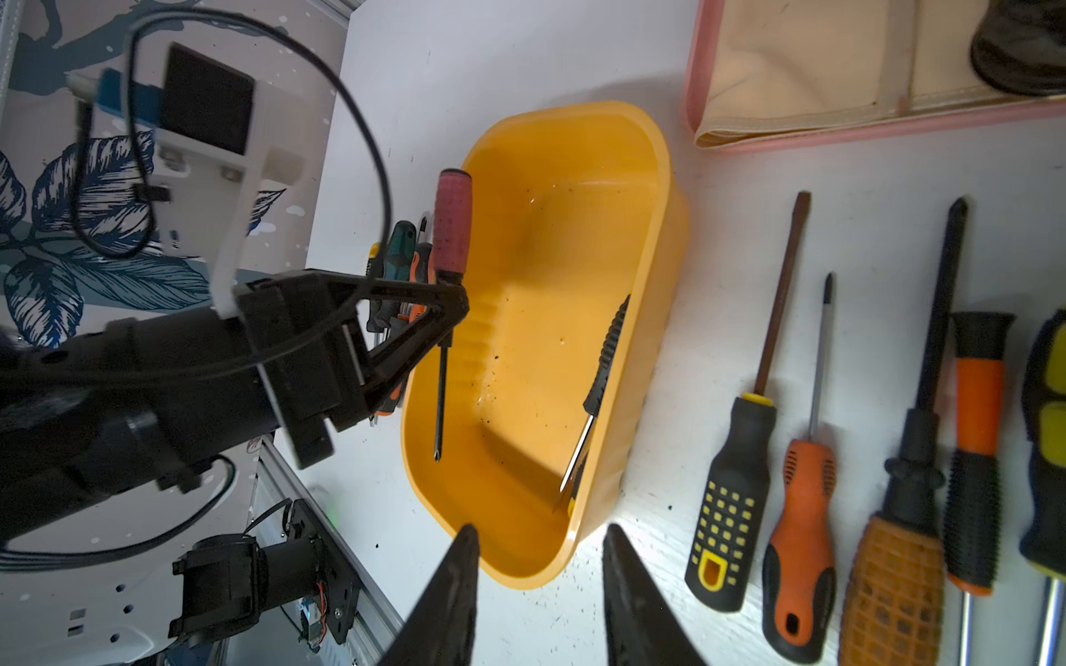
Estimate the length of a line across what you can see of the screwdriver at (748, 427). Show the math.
Real size ≈ 19.0 cm
Edge pixels: (709, 606), (802, 191)
Size in pixels = √((802 − 709)² + (606 − 191)²) = 425 px
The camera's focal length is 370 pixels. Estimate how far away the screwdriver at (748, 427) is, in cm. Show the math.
Depth = focal length × real size ÷ size in pixels = 370 × 19.0 ÷ 425 = 16.5 cm
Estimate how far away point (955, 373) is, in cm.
14.7
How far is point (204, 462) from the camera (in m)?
0.137
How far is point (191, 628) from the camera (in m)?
0.340
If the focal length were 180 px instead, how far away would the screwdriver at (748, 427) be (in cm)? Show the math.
Depth = focal length × real size ÷ size in pixels = 180 × 19.0 ÷ 425 = 8.0 cm
